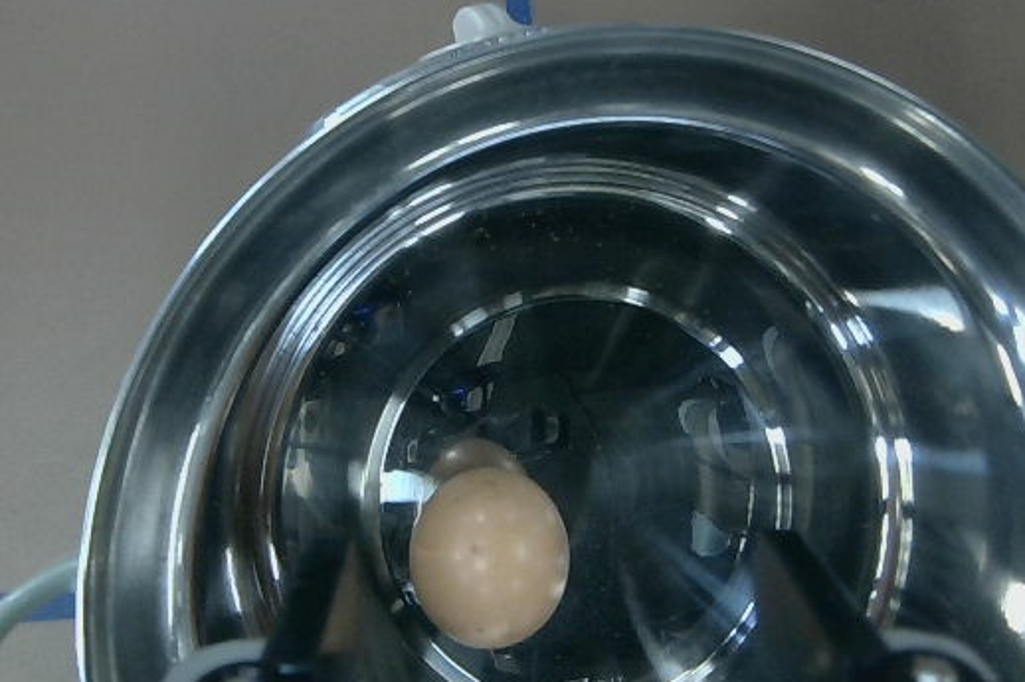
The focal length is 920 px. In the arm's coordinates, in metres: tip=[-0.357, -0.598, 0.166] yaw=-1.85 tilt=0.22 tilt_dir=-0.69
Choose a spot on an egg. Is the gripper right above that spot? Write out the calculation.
Egg: pixel (489, 558)
Going straight down, the gripper lands at: (501, 496)
Gap right in the image ≈ -0.003 m
Gap up in the image ≈ -0.013 m
Image right, in the arm's axes = (cos(yaw), sin(yaw)) = (cos(-1.85), sin(-1.85)) = (-0.276, -0.961)
Image up, in the arm's axes = (-sin(yaw), cos(yaw)) = (0.961, -0.276)
Move = gap right * image right + gap up * image up = -0.003 * (-0.276, -0.961) + (-0.013) * (0.961, -0.276) = (-0.012, 0.006) m
Goal = tip + move = (-0.357, -0.598) + (-0.012, 0.006) = (-0.369, -0.592) m
Length of the move = sqrt((-0.012)^2 + 0.006^2) = 0.013 m
Lined up (within 0.02 m)? 0.013 < 0.02, so yes
